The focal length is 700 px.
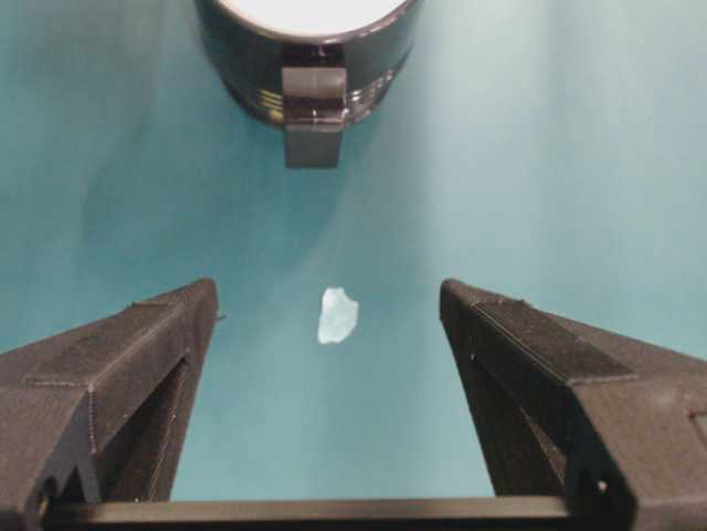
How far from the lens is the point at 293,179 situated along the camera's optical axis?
237mm

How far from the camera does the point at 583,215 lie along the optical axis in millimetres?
240

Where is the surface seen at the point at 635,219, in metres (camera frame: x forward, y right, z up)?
(0.240, 0.101, 0.014)

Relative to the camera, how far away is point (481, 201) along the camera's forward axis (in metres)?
0.239

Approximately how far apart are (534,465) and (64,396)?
0.082 meters

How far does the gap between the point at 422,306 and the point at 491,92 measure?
81 millimetres

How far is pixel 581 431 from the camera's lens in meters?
0.095

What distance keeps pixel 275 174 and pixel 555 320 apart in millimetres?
132

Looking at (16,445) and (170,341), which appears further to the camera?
(170,341)

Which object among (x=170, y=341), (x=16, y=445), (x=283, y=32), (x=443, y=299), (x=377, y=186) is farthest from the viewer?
(x=377, y=186)

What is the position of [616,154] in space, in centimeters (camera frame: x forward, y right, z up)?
(24.5, 9.7, 3.7)

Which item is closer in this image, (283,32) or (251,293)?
(283,32)

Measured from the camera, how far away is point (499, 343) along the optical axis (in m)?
0.125

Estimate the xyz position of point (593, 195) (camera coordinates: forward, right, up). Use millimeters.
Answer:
(241, 87, 23)

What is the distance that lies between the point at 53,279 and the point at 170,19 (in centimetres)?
9.9

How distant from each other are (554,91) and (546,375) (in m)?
0.170

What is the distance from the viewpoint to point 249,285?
228mm

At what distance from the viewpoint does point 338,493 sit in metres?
0.215

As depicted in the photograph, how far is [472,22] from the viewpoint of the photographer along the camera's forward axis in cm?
25.4

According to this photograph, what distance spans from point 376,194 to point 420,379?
0.208 feet

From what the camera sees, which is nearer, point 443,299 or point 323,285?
point 443,299

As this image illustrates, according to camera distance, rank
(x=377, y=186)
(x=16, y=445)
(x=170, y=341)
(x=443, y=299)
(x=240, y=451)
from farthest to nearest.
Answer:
(x=377, y=186) → (x=240, y=451) → (x=443, y=299) → (x=170, y=341) → (x=16, y=445)

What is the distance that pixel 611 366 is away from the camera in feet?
0.333
